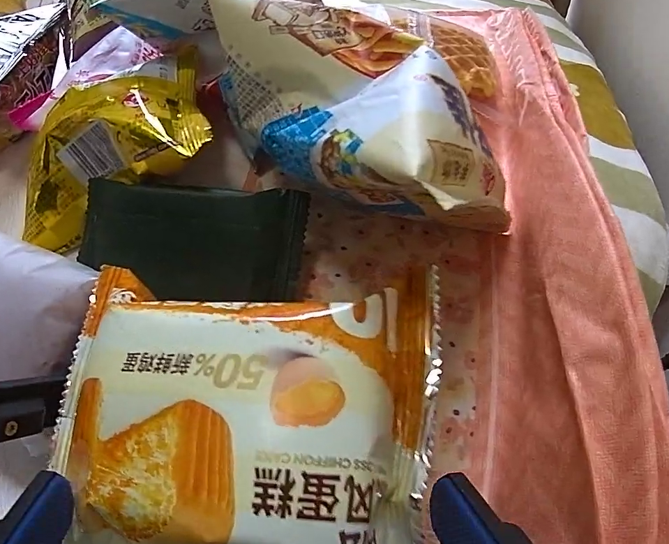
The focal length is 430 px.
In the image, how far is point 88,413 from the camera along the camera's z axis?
95 millimetres

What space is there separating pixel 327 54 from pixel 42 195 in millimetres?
132

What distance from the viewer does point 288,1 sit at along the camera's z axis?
0.141 m

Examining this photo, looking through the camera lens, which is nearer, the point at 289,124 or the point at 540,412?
the point at 540,412

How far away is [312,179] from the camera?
132 millimetres

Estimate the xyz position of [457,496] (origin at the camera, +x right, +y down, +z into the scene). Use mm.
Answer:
(32, 52, 91)

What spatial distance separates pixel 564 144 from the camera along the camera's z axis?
0.146 meters

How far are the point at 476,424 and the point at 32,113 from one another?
9.55 inches

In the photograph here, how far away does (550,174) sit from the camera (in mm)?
149

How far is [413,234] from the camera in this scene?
0.603 feet

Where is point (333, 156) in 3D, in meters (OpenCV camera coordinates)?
(0.001, -0.031, 0.111)

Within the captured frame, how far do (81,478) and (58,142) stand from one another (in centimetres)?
13.6

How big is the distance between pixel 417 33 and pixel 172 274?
0.203 meters

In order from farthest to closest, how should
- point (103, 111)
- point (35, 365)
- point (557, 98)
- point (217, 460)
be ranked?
1. point (557, 98)
2. point (103, 111)
3. point (35, 365)
4. point (217, 460)

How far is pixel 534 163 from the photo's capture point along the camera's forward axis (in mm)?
168

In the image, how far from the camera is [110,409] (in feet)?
0.310

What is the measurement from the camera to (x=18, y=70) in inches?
6.58

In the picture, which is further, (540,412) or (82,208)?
(82,208)

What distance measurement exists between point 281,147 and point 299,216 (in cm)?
3.1

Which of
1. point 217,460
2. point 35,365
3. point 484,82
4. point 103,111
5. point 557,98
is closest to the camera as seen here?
point 217,460

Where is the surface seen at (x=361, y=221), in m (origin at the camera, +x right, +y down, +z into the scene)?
(0.012, -0.022, 0.185)

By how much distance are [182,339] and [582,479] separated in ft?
0.368

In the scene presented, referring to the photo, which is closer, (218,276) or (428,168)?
(428,168)
